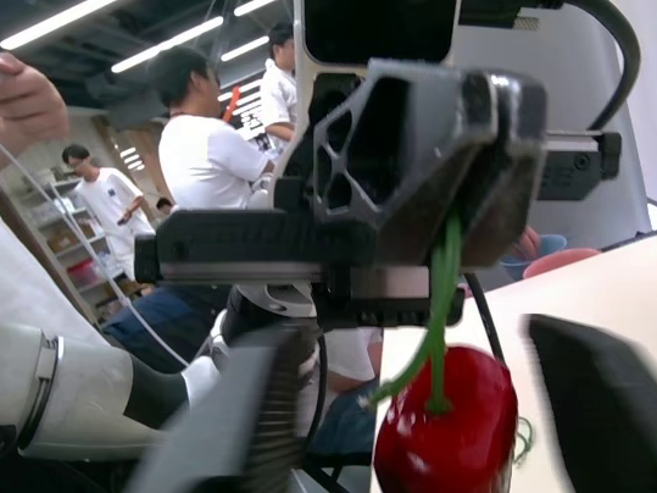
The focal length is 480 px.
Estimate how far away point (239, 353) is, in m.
0.084
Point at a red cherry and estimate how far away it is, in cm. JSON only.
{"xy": [441, 466], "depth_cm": 8.3}
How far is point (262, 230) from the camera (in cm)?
11.1
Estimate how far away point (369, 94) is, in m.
0.071
